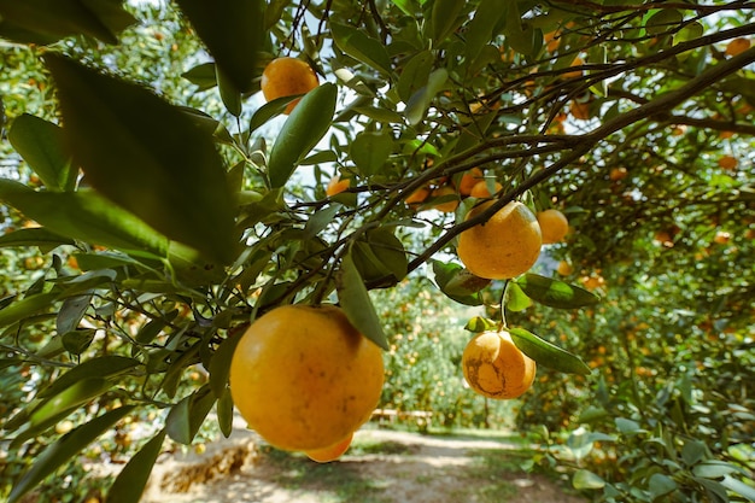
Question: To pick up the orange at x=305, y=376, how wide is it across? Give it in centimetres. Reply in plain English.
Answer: To fit around the orange at x=305, y=376, the fingers should spread 6.9 cm.

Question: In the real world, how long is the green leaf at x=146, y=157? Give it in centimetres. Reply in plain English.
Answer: The longest measurement of the green leaf at x=146, y=157 is around 6.7 cm.

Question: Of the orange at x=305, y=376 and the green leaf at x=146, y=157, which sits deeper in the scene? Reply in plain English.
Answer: Of the pair the orange at x=305, y=376 and the green leaf at x=146, y=157, the one farther out is the orange.

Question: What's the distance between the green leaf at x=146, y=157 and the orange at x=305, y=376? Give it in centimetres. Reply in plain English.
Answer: Measured point to point, the green leaf at x=146, y=157 and the orange at x=305, y=376 are 14.3 cm apart.

